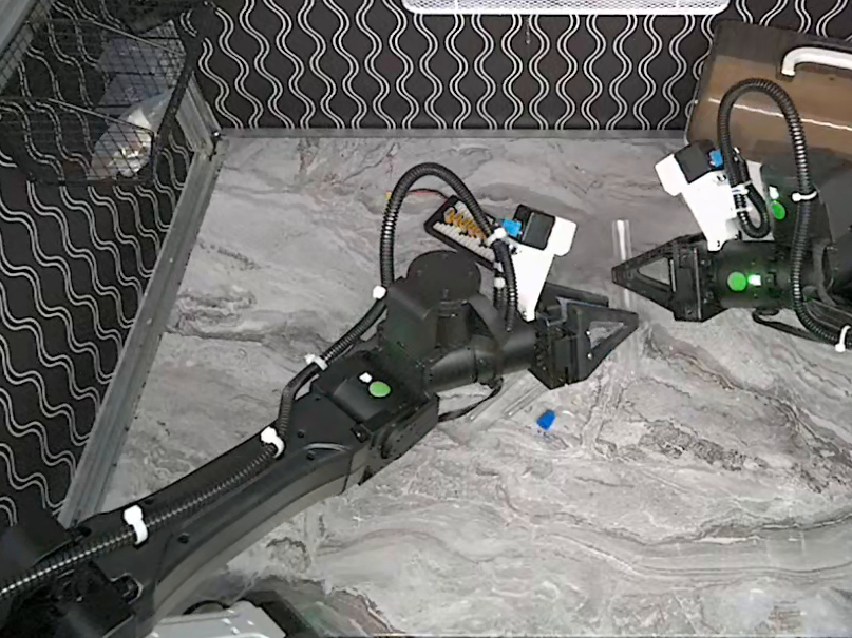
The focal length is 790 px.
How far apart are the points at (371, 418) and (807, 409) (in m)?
0.591
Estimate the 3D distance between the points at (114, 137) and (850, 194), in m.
0.731
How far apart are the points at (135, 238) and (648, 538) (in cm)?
77.4
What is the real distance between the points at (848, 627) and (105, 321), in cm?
93.3
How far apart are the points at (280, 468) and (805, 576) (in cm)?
58.9
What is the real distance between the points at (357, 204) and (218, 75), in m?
0.301
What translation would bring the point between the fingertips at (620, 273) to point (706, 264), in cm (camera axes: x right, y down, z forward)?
6.4, -1.3, -7.9
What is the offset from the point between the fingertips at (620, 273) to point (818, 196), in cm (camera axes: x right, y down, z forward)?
12.2, -6.7, -17.6
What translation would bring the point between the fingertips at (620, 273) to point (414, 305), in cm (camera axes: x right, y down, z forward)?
-16.5, 1.2, -16.0
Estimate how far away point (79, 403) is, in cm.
94.5
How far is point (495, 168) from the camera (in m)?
1.196
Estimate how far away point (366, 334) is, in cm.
62.6
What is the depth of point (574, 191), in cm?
116.1
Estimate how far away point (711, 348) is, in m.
0.998
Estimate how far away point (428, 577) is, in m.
0.829
